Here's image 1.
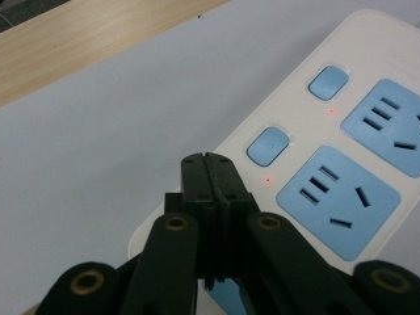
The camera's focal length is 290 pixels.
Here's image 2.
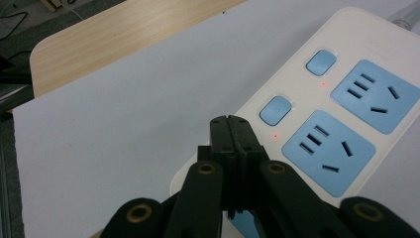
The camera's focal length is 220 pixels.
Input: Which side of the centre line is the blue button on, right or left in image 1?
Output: right
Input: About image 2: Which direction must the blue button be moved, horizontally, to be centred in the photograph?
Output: left
